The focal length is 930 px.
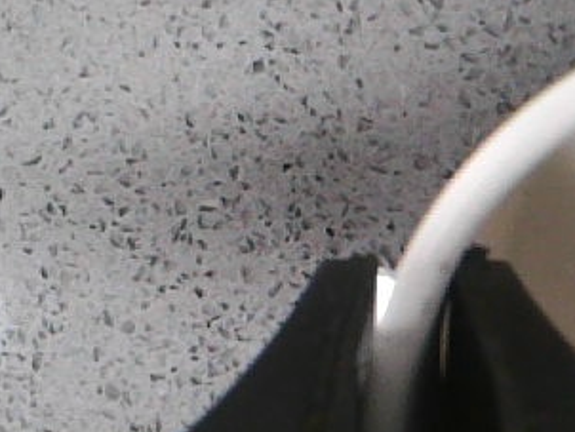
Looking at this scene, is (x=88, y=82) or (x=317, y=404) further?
(x=88, y=82)

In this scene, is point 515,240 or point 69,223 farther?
point 69,223

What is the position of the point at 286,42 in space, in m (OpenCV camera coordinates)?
(0.000, -0.035, 0.186)

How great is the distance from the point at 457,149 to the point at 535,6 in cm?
3.1

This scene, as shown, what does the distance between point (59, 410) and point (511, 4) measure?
127 millimetres

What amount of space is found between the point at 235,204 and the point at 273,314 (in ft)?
0.08

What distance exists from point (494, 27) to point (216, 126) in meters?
0.06

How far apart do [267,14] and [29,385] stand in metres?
0.09

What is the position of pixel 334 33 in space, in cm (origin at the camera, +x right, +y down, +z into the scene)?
(0.9, -3.6, 18.3)

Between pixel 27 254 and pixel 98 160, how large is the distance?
2.6 cm

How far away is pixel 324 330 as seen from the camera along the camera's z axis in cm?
10.0

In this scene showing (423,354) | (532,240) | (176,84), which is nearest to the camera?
(423,354)

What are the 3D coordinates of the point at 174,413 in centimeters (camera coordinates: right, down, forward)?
(-2.3, 4.0, 20.4)

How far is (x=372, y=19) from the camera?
180mm

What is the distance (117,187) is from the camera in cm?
20.2

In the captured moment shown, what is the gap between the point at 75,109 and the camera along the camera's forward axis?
0.663 feet

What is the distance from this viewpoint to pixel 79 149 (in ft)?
0.67

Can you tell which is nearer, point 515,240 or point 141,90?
point 515,240

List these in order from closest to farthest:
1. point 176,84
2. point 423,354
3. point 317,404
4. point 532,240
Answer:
point 317,404 → point 423,354 → point 532,240 → point 176,84

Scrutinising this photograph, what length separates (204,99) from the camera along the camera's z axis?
19.3 centimetres

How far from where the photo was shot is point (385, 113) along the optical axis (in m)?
0.18

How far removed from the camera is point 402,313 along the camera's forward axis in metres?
0.10

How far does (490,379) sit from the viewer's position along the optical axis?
3.49 inches
